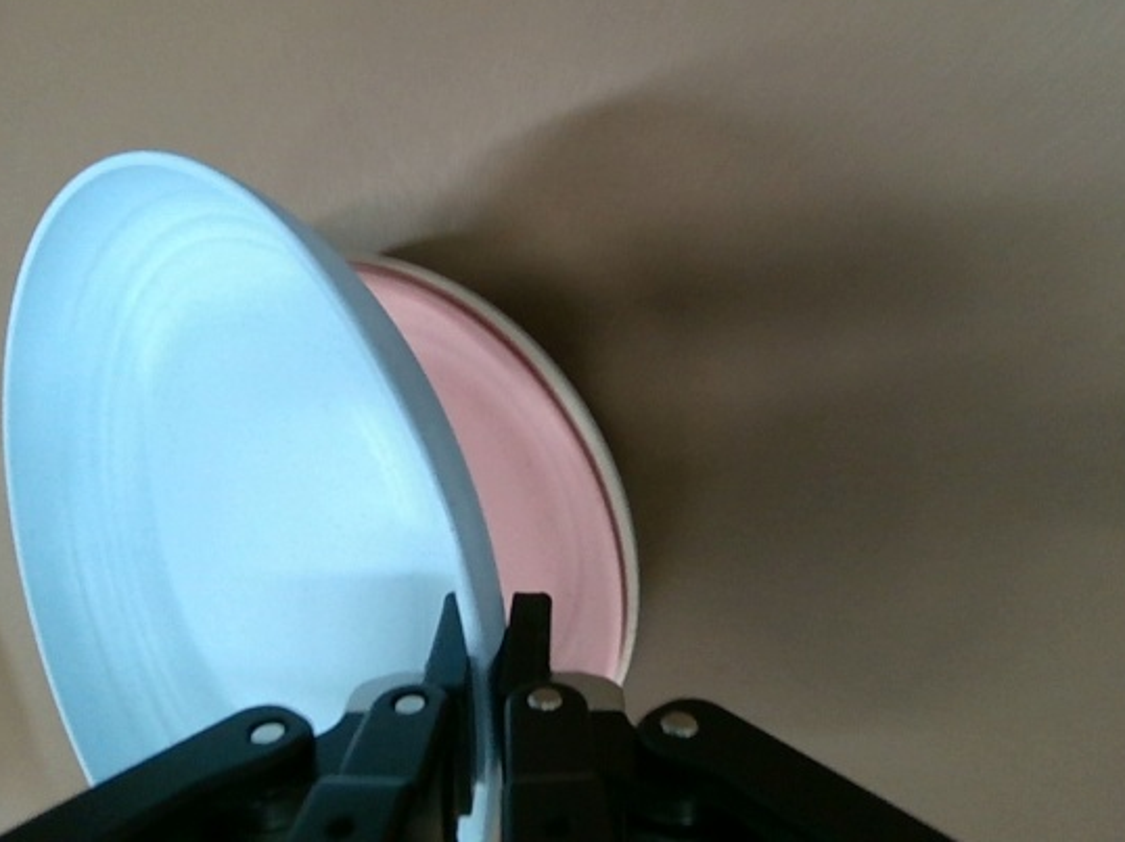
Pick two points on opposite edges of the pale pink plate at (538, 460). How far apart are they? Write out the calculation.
Physical size ~ 13.3 cm
Opposite edges: (444, 278), (625, 673)
Size in pixels = sqrt((625 - 444)**2 + (673 - 278)**2) = 434 px
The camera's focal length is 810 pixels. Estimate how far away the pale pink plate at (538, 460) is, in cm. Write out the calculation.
Distance from the camera = focal length * physical size / size in pixels = 810 * 13.3 / 434 = 24.8 cm
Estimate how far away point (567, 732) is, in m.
0.110
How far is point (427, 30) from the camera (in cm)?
26.6
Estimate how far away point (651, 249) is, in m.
0.242
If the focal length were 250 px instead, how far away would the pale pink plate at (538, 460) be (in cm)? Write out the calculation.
Distance from the camera = focal length * physical size / size in pixels = 250 * 13.3 / 434 = 7.7 cm
